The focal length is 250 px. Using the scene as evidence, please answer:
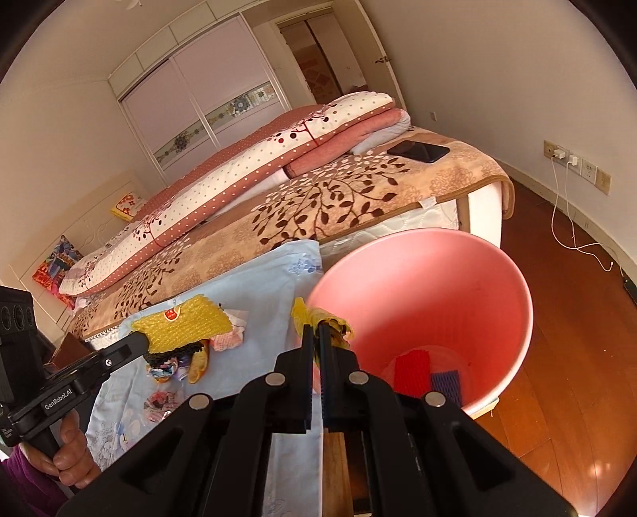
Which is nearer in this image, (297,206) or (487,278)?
(487,278)

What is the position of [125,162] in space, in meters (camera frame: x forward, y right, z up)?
(1.842, -2.044, 1.159)

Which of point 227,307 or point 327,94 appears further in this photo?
point 327,94

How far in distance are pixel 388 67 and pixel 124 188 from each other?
2.850 m

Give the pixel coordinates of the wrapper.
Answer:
[303,316]

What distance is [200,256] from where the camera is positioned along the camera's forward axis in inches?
21.75

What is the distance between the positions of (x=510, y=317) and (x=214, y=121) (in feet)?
9.416

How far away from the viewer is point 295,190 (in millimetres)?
566

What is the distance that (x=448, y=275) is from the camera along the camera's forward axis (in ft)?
0.902

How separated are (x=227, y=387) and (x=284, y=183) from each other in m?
0.551

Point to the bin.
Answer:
(398,286)

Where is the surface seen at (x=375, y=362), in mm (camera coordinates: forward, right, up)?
(368, 95, -149)

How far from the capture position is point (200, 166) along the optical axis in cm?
158.9

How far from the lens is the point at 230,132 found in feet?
7.341

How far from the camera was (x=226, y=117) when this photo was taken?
2.129m

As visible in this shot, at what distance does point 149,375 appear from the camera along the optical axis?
326 millimetres

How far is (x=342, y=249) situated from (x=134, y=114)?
126.69 inches

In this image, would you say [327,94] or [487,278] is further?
[327,94]

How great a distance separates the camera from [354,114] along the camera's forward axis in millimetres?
529
